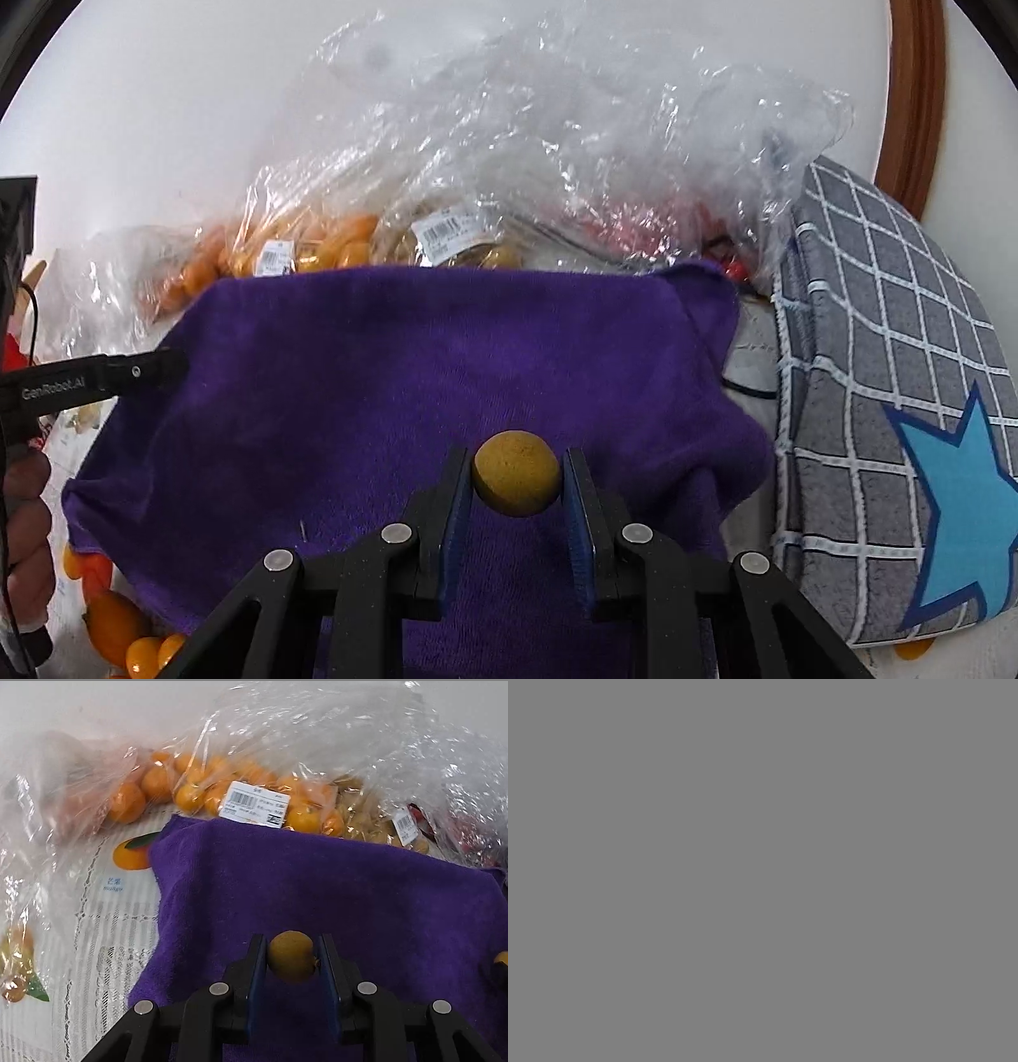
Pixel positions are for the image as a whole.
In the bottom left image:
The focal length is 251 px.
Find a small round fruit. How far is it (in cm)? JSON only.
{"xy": [291, 956], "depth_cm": 10.8}
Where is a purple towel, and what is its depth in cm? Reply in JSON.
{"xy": [337, 888], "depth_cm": 19.7}
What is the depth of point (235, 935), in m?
0.15
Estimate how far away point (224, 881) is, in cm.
16.6
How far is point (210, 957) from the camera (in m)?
0.14
